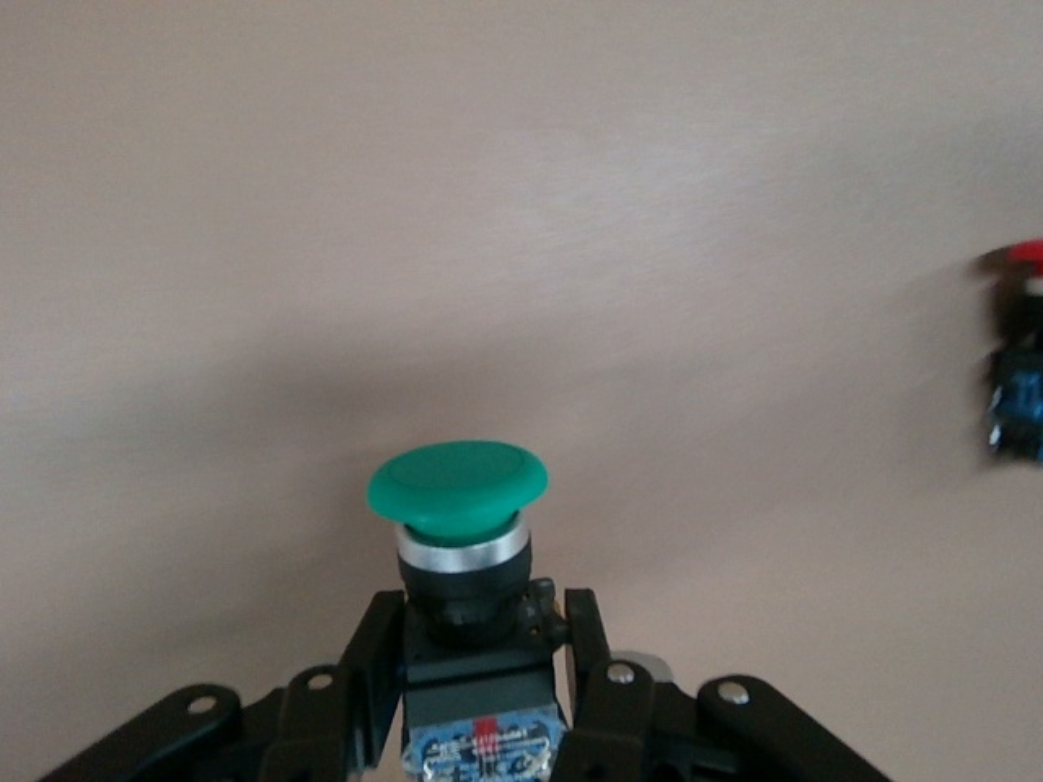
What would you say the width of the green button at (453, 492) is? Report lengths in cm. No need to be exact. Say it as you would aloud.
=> Four centimetres
